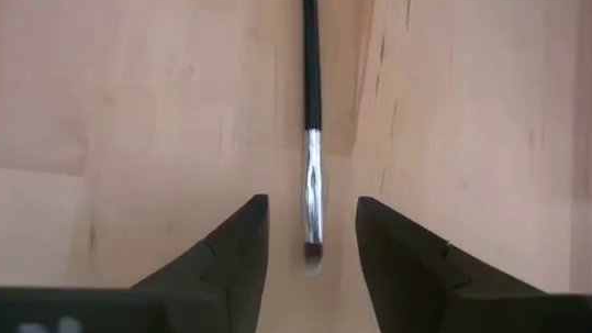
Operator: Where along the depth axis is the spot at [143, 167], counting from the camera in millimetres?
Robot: Approx. 119 mm
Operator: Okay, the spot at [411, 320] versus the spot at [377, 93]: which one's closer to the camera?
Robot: The spot at [411, 320]
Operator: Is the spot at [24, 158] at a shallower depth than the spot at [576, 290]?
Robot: Yes
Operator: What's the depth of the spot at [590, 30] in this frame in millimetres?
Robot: Approx. 181 mm
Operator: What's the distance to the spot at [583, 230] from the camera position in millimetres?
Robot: Approx. 167 mm
